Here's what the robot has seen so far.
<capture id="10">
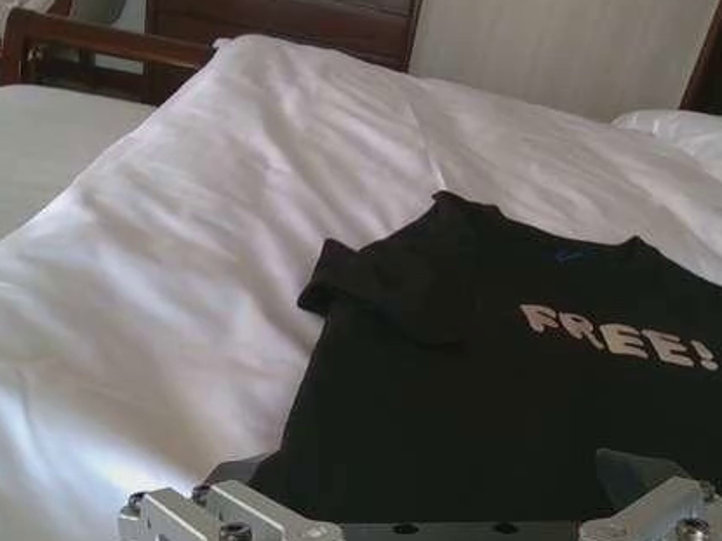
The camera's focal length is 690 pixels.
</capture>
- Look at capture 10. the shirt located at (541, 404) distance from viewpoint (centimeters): 45
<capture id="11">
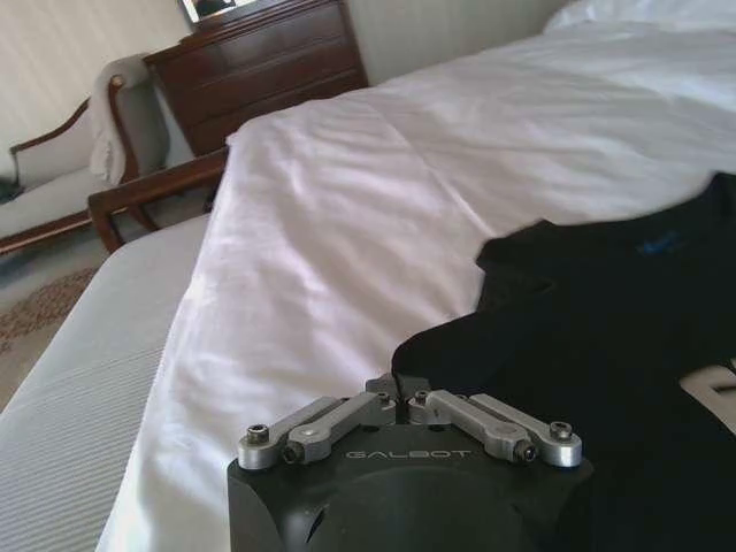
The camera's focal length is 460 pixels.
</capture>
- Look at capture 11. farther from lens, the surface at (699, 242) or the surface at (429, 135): surface at (429, 135)
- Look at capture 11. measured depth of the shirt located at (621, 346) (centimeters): 32
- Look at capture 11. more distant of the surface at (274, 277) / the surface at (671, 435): surface at (274, 277)
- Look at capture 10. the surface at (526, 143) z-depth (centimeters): 117
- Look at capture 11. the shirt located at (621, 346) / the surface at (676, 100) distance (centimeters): 51
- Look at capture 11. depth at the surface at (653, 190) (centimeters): 47
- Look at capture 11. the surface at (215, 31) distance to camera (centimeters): 248
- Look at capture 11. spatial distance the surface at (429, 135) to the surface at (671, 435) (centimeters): 64
